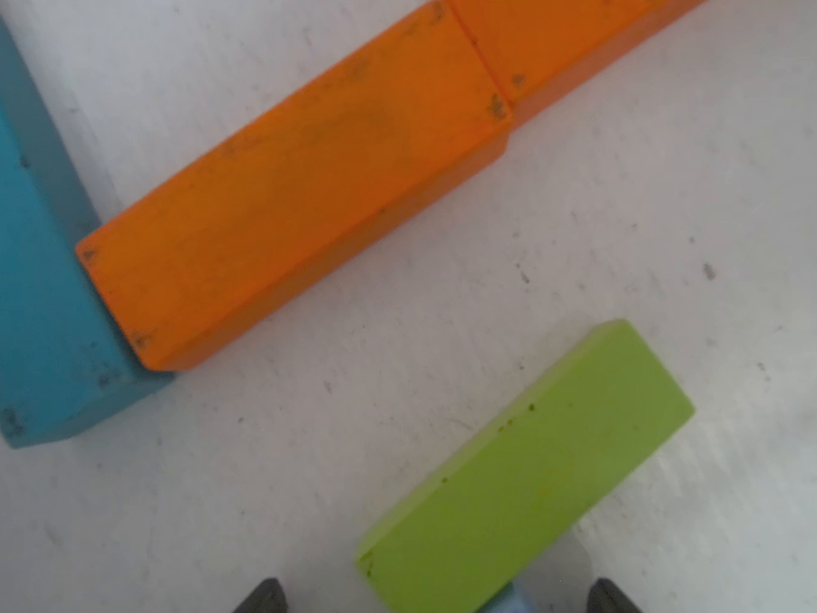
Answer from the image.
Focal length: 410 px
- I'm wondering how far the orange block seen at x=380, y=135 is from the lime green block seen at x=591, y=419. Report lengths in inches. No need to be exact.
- Roughly 3 in in a straight line.
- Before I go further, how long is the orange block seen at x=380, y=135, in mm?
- Somewhere around 88 mm.
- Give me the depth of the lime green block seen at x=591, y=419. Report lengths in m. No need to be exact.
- I'd say 0.08 m.
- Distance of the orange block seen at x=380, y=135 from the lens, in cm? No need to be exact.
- Somewhere near 8 cm.
